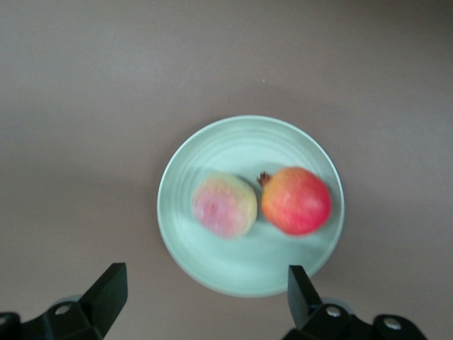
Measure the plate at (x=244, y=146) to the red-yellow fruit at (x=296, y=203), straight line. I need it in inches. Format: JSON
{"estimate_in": 3.8}
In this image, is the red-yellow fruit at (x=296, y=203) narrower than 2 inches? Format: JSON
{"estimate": false}
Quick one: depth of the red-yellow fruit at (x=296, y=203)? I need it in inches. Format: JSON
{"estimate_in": 11.2}
